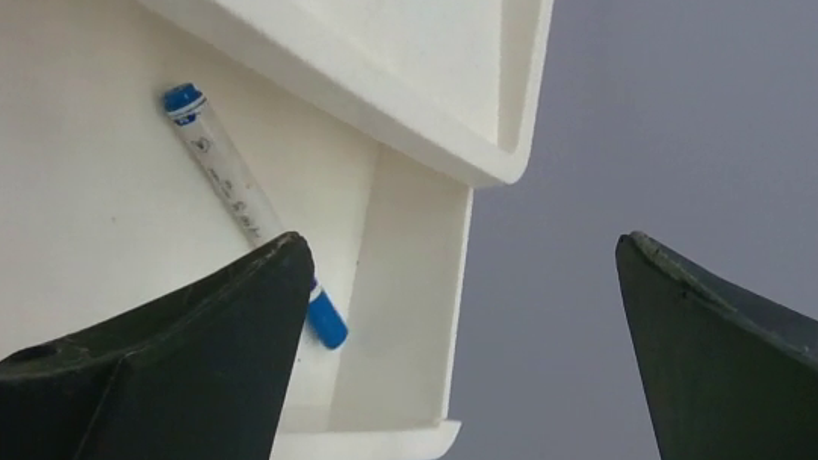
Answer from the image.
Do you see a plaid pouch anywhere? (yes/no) no
